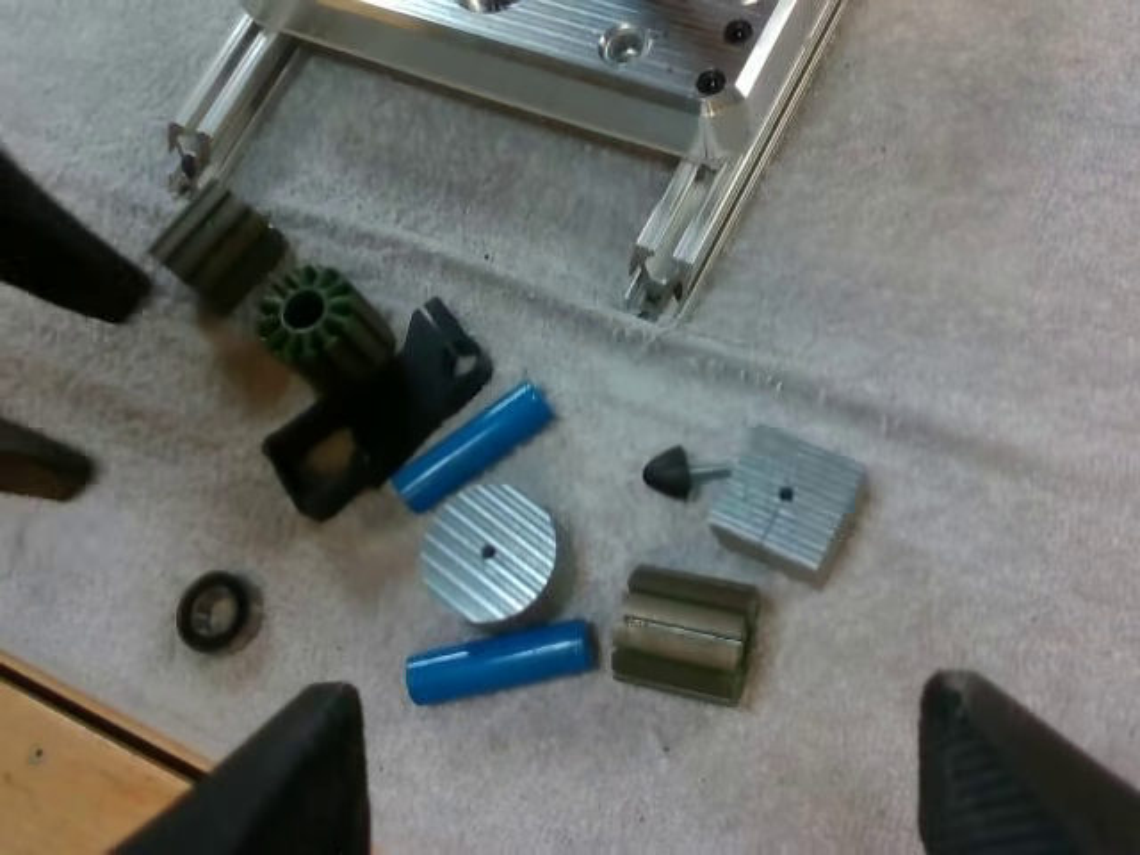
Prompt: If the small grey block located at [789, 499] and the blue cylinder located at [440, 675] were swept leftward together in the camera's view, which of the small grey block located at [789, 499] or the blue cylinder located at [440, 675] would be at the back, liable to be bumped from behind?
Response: the small grey block

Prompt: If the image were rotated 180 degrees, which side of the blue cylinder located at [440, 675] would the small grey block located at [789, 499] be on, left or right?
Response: left

